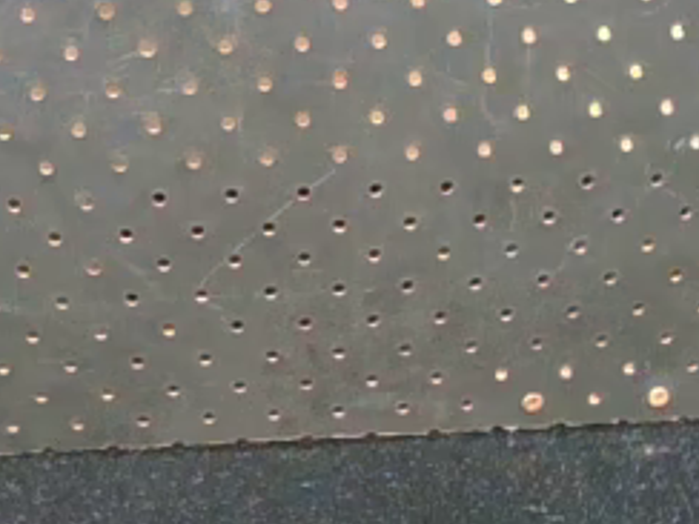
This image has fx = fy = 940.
> Please verify whether the lens is less than 160 mm from the spot at (336, 127).
1. Yes
2. No
2
> More than 160 mm between the camera and the spot at (75, 345)?
1. No
2. Yes
2
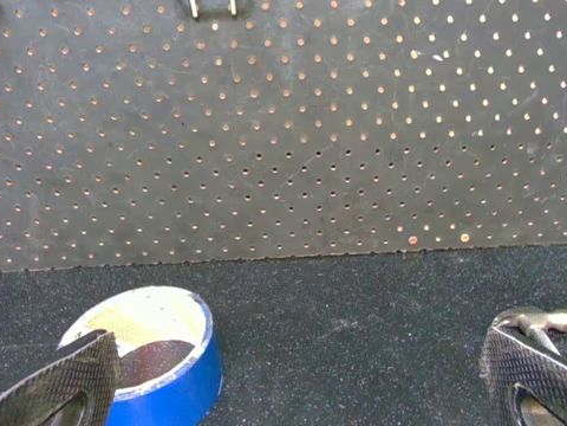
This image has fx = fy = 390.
> Please verify whether the lens is less than 800 mm from the spot at (216, 210).
1. Yes
2. No
1
> More than 150 mm between the camera and the spot at (165, 367)?
1. No
2. Yes
2
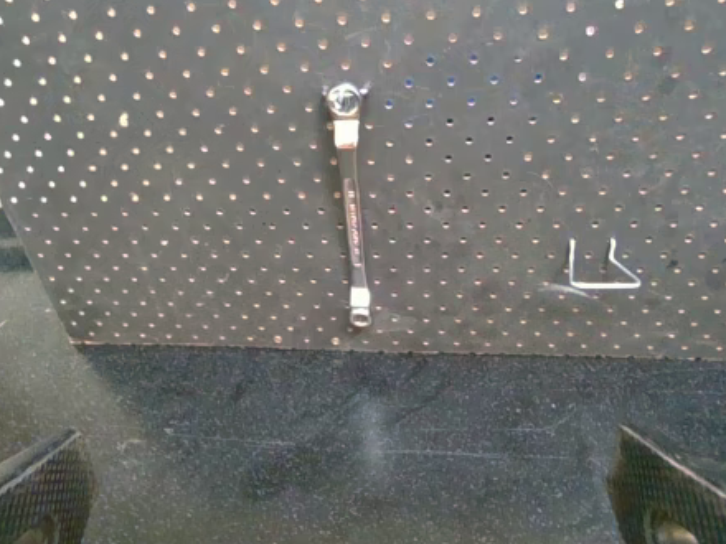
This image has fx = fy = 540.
> Please verify whether the lens is less than 200 mm from the spot at (202, 516).
1. No
2. Yes
1
> More than 700 mm between the camera and the spot at (627, 262)?
1. No
2. Yes
1
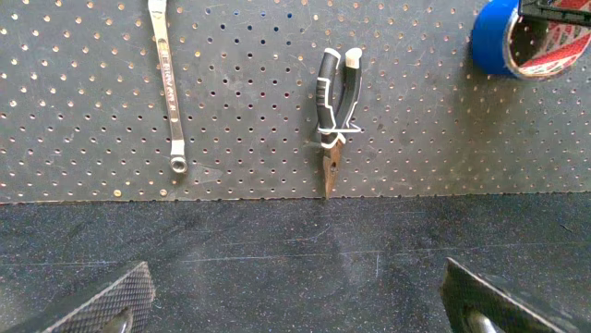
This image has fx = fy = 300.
> Please verify whether the lens is less than 200 mm from the spot at (152, 144).
1. No
2. Yes
1
> More than 200 mm between the camera and the spot at (195, 310)?
1. No
2. Yes
2
